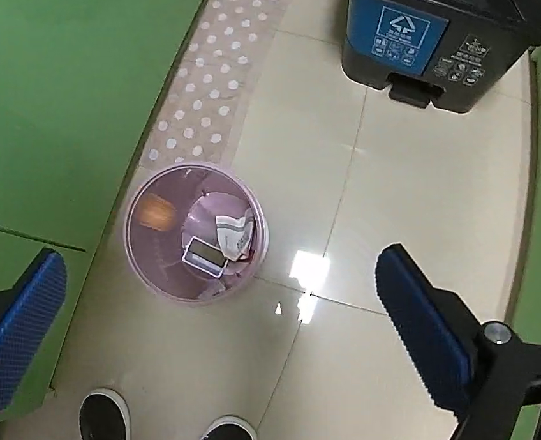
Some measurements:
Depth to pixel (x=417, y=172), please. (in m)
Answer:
Around 0.842 meters
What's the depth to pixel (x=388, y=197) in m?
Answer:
Around 0.837 meters
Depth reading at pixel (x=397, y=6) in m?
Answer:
Around 0.569 meters
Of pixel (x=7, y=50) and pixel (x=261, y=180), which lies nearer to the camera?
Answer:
Pixel (x=7, y=50)
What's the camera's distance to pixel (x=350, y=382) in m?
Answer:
Around 0.777 meters
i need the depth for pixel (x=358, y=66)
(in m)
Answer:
Around 0.822 meters
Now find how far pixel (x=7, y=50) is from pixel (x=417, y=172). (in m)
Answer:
Around 0.815 meters
